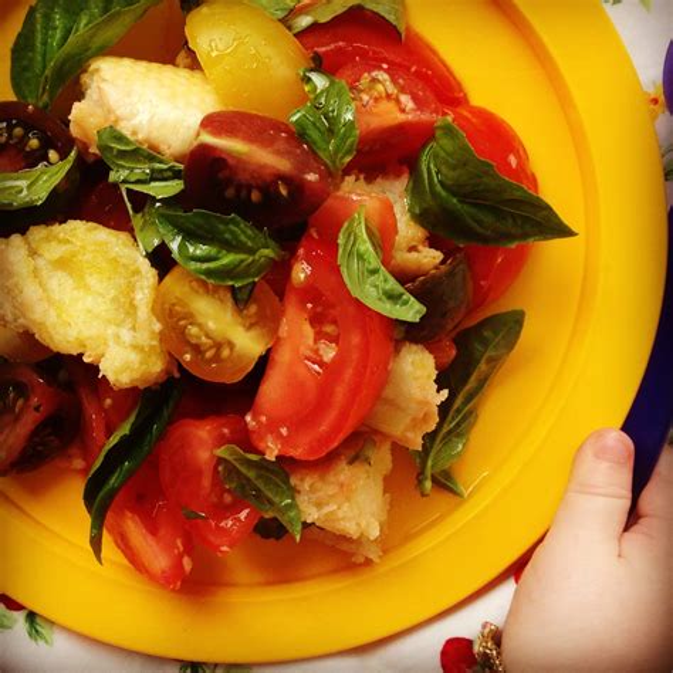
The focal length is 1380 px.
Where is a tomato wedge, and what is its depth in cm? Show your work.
Position in the image: (321, 359)
Edge pixels: (304, 459), (335, 246)
Span in the image = sqrt((335 - 304)^2 + (459 - 246)^2) = 215 px
True span: about 5.4 cm
Depth = focal length * true span / span in the image = 1380 * 5.4 / 215 = 34.7 cm
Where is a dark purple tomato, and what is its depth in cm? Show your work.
Position in the image: (254, 169)
Edge pixels: (192, 149), (328, 195)
Span in the image = sqrt((328 - 192)^2 + (195 - 149)^2) = 144 px
True span: about 3.5 cm
Depth = focal length * true span / span in the image = 1380 * 3.5 / 144 = 33.5 cm
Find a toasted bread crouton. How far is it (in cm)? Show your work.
Position in the image: (142, 104)
Edge pixels: (75, 102), (220, 108)
Span in the image = sqrt((220 - 75)^2 + (108 - 102)^2) = 145 px
True span: about 3.7 cm
Depth = focal length * true span / span in the image = 1380 * 3.7 / 145 = 35.2 cm
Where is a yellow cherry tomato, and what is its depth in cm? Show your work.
Position in the image: (215, 325)
Edge pixels: (156, 301), (269, 347)
Span in the image = sqrt((269 - 156)^2 + (347 - 301)^2) = 122 px
True span: about 3.0 cm
Depth = focal length * true span / span in the image = 1380 * 3.0 / 122 = 33.9 cm
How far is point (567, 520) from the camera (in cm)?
38.1
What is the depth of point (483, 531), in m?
0.382
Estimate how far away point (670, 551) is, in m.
0.386
